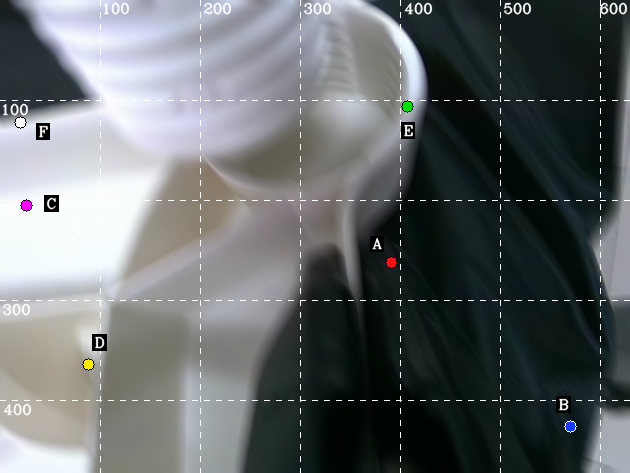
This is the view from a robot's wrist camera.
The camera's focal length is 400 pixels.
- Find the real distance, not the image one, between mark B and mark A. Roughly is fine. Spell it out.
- seventy-three millimetres
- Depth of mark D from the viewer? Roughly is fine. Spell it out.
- one hundred twenty-three millimetres
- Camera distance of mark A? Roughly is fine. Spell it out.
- seventy-five millimetres
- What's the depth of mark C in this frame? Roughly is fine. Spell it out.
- one hundred fifty-seven millimetres
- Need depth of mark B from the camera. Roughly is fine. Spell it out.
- one hundred three millimetres
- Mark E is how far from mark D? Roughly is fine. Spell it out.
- one hundred eighteen millimetres
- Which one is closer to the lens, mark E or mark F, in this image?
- mark E
